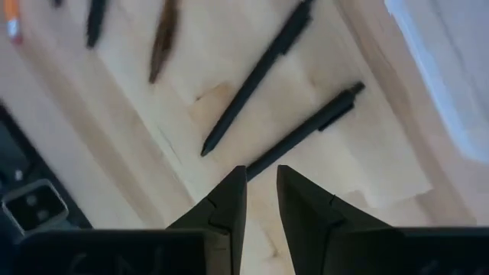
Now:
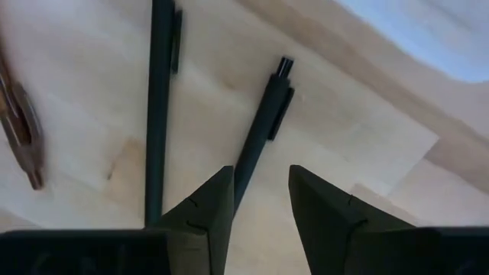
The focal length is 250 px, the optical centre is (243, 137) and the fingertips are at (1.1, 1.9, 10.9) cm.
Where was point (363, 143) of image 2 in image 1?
[378, 164]
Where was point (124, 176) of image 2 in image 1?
[206, 104]
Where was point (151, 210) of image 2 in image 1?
[213, 138]
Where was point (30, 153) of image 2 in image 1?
[159, 57]
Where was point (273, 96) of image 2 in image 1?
[338, 104]
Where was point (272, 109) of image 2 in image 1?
[332, 112]
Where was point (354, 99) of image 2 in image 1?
[389, 132]
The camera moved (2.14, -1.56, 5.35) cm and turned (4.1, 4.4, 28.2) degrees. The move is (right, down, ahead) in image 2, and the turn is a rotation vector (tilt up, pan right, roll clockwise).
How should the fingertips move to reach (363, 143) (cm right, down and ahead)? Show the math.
Same point in image 1: (378, 164)
Lens distortion: small
With the camera's turn undone = (378, 164) rotated by (-4.1, -4.4, -28.2) degrees = (356, 120)
Disparity in y = 120 − 143 = -23 px
Pixels from centre = 120 − 137 = -17 px
Depth = (focal length × move down − pixels from centre × move ahead) / disparity = (250 × (-1.56) − (-17) × 5.35) / (-23) = (-390 − (-90.95)) / (-23) = -299.05 / (-23) = 13.0 cm
Right of the camera = (x − centre x) × depth / focal length = (363 − 243) × 13.0 / 250 = 6.2 cm
Down from the camera = (y − centre y) × depth / focal length = (143 − 137) × 13.0 / 250 = 0.3 cm
Offset = (right, down, depth) − fingertips = (6.2, 0.3, 13.0) − (1.1, 1.9, 10.9) = (5.1, -1.6, 2.1) cm
Between the fingers? no
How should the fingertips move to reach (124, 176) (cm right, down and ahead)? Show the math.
Same point in image 1: (206, 104)
Lens distortion: small
With the camera's turn undone = (206, 104) rotated by (-4.1, -4.4, -28.2) degrees = (180, 147)
Disparity in x = 180 − 124 = 56 px
Pixels from centre = 180 − 243 = -63 px
Depth = (focal length × move right − pixels from centre × move ahead) / disparity = (250 × 2.14 − (-63) × 5.35) / 56 = (535 − (-337.05)) / 56 = 872.05 / 56 = 15.6 cm
Right of the camera = (x − centre x) × depth / focal length = (124 − 243) × 15.6 / 250 = -7.4 cm
Down from the camera = (y − centre y) × depth / focal length = (176 − 137) × 15.6 / 250 = 2.4 cm
Offset = (right, down, depth) − fingertips = (-7.4, 2.4, 15.6) − (1.1, 1.9, 10.9) = (-8.5, 0.5, 4.7) cm
Between the fingers? no
